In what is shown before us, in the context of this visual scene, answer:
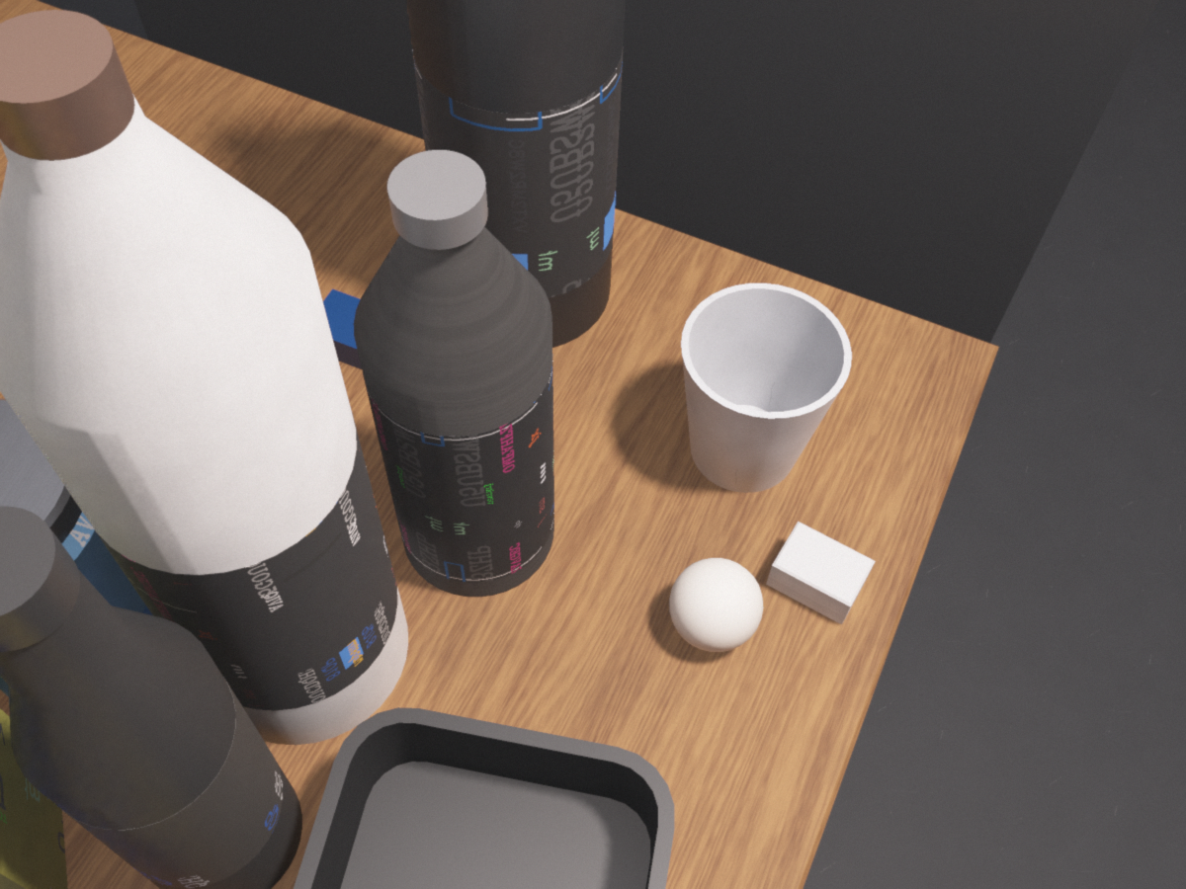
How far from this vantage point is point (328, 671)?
44.0 centimetres

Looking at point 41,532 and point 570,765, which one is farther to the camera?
point 570,765

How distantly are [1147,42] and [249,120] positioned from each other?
5.617 ft

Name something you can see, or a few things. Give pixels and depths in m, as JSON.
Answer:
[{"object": "bottle", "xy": [460, 384], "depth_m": 0.396}, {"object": "block", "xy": [819, 572], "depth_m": 0.513}]

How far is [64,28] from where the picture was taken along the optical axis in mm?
256

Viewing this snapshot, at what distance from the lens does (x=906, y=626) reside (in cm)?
134.4

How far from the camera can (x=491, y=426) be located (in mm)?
417

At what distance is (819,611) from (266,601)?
25.2 cm

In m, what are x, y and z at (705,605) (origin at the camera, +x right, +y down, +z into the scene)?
(0.046, 0.066, 0.486)

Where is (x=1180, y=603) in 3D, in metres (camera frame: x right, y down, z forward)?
(0.680, 0.183, 1.368)

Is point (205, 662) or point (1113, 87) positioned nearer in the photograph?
point (205, 662)

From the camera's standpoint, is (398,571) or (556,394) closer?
(398,571)

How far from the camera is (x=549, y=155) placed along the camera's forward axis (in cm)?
49.3

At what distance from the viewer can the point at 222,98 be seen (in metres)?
0.699

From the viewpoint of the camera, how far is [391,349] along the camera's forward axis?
15.56 inches

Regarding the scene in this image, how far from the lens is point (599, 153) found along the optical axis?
51.2cm

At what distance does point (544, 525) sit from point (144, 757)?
0.698 ft

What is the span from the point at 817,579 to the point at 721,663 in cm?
5.5
